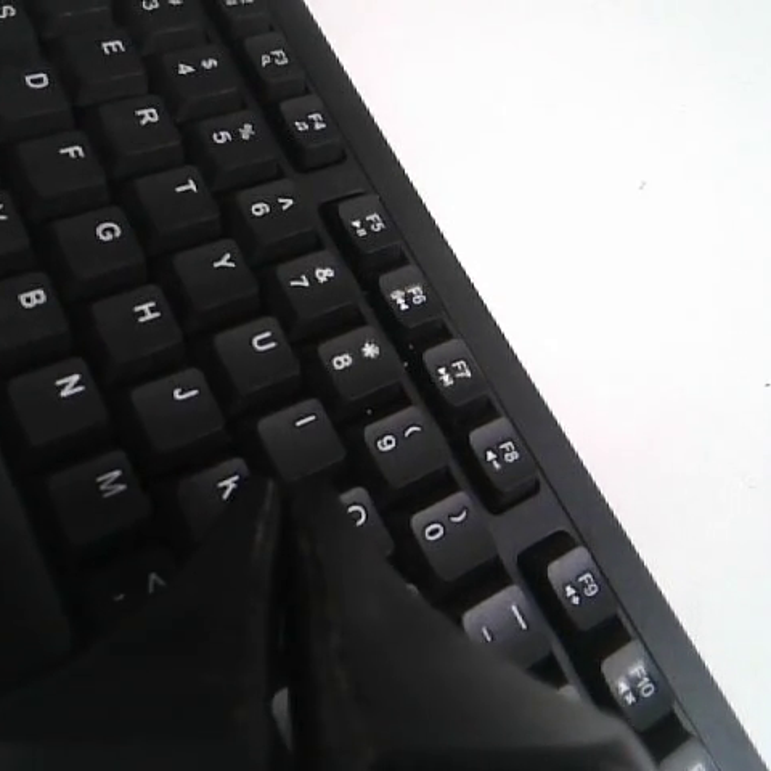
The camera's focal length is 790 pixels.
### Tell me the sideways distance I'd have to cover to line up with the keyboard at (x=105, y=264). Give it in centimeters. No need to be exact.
Left: 3cm.

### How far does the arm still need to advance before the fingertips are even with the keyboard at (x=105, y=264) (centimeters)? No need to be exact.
5cm.

